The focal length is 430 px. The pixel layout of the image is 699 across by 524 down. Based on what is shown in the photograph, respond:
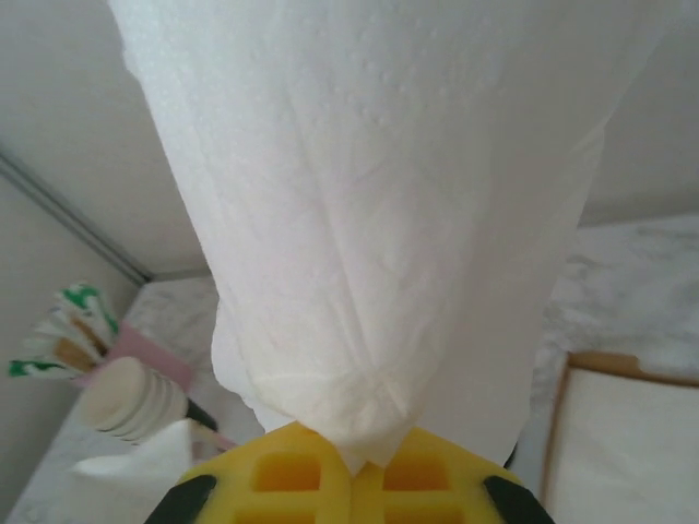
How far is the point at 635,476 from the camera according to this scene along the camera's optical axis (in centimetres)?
37.6

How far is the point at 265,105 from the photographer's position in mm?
71

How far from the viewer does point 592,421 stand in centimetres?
41.6

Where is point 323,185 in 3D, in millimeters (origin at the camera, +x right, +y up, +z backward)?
(-4, 14, -74)

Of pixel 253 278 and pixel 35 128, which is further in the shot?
pixel 35 128

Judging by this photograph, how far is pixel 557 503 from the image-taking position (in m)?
0.38

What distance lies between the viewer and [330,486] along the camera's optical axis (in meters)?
0.06

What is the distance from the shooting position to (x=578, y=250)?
1.877 ft

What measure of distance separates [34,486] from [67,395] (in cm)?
16.4

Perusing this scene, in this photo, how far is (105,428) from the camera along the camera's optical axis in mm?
477

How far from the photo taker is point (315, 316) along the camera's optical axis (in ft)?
0.25

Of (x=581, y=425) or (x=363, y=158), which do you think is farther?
(x=581, y=425)

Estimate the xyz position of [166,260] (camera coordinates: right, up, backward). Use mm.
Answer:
(-401, 12, -941)

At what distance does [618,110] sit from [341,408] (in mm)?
539

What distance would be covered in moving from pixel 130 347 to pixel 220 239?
622 millimetres

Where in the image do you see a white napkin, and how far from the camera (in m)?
[382, 218], 0.075 m

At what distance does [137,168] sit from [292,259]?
742 mm

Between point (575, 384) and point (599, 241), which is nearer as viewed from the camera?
point (575, 384)
